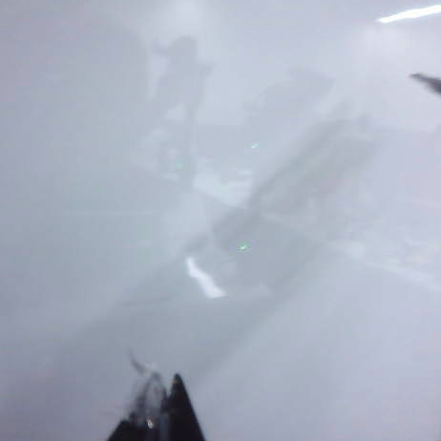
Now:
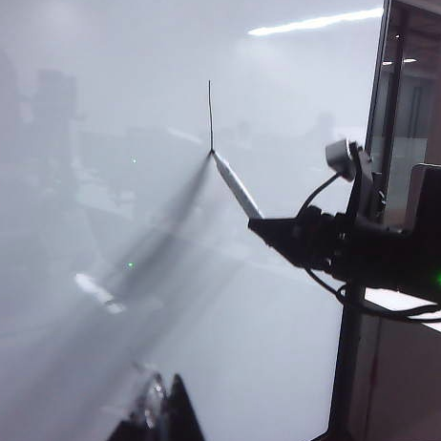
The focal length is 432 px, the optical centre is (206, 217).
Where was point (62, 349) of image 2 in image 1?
[174, 325]
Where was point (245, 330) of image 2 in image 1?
[351, 329]
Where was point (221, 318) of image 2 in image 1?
[326, 313]
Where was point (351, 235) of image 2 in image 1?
moved
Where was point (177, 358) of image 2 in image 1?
[279, 348]
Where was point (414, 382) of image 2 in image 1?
out of view
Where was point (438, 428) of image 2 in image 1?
out of view
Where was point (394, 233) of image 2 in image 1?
moved
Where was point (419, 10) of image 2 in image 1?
out of view
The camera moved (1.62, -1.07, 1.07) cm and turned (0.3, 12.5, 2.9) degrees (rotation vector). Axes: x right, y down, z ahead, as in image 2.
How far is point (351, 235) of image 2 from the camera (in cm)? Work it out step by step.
Match in image 1: it moved, so can't triangulate
Depth ≈ 38.4 cm
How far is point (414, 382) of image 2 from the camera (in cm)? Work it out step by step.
Match in image 1: out of view, so can't triangulate
Depth ≈ 159.8 cm
